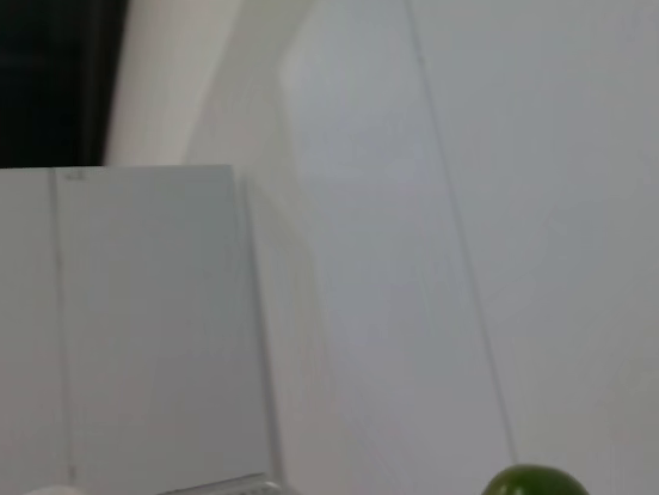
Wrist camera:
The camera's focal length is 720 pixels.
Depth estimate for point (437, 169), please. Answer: 67.1 cm
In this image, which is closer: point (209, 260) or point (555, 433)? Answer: point (555, 433)
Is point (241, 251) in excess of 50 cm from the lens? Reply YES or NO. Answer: YES
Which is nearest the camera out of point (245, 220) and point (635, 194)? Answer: point (635, 194)
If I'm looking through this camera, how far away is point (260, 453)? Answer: 118.3 cm
